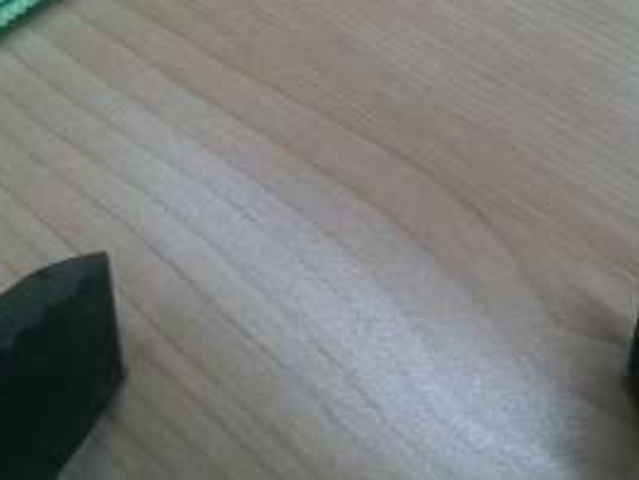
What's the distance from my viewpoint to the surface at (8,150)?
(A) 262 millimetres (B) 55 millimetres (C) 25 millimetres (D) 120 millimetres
(D) 120 millimetres

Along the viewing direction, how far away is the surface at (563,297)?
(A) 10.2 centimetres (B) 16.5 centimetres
(A) 10.2 centimetres

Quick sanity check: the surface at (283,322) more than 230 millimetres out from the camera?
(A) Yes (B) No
(B) No

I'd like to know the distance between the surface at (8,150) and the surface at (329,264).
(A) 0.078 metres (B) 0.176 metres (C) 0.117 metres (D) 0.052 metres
(A) 0.078 metres

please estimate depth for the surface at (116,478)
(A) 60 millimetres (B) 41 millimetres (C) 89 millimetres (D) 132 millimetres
(C) 89 millimetres

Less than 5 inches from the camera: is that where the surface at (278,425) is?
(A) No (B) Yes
(B) Yes

